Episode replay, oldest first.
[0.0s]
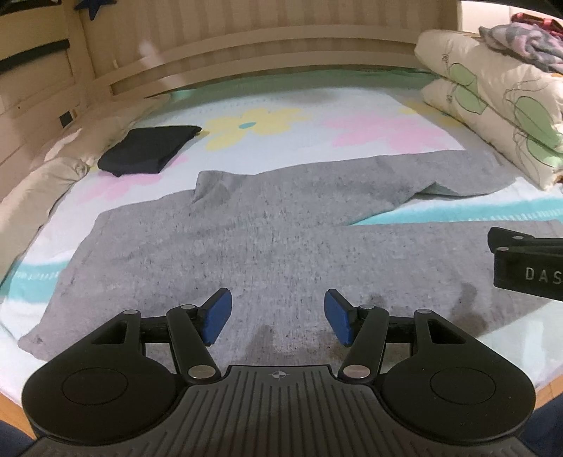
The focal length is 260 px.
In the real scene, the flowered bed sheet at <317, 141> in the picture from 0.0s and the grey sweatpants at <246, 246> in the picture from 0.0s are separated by 331 mm, point to point.
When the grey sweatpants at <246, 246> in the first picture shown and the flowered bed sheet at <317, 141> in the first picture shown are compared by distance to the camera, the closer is the grey sweatpants.
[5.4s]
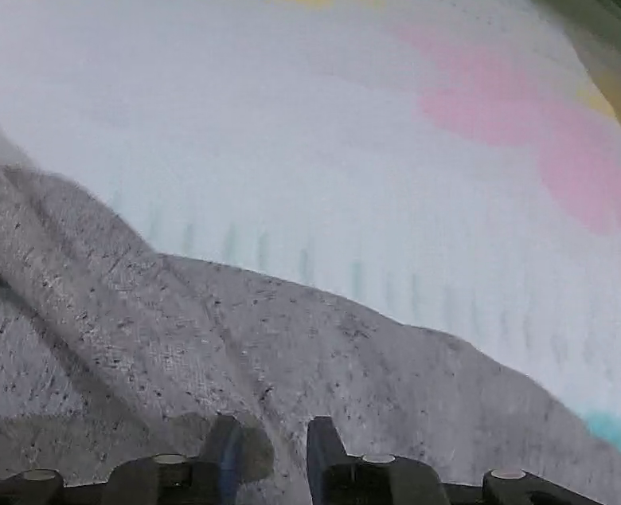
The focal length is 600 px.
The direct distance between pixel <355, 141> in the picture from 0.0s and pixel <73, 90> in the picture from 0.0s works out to 1278 mm.
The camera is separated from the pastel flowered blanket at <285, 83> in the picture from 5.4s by 385 mm.
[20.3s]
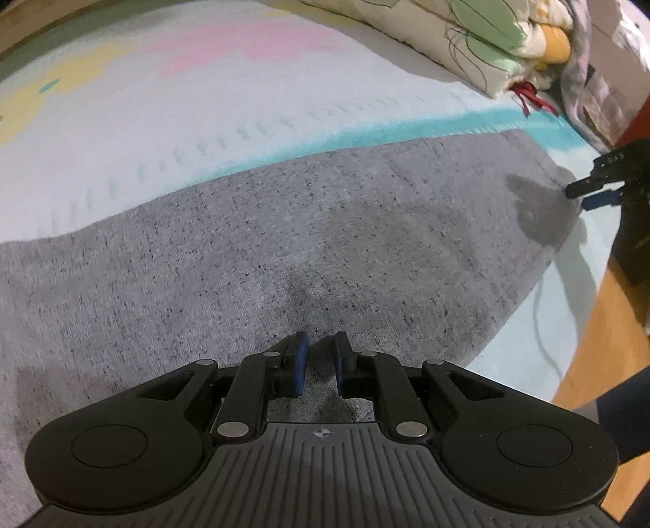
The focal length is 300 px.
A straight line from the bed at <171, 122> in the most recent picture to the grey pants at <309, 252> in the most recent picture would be 189 mm long.
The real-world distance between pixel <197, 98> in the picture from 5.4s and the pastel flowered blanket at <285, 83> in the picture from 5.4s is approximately 69 mm.
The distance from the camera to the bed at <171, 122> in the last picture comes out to 228 mm.
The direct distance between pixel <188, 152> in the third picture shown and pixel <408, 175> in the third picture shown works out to 172 mm.
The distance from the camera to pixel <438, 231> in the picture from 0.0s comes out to 291 mm.
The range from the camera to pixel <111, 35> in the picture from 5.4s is 351 mm.
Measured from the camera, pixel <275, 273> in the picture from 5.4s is 279 mm away.
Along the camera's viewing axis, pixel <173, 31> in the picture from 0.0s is 877 mm out.
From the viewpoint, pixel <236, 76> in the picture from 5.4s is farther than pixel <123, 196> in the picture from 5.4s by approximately 97 mm.
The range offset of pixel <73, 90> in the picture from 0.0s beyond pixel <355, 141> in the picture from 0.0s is 319 mm.
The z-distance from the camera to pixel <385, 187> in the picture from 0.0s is 343 mm.
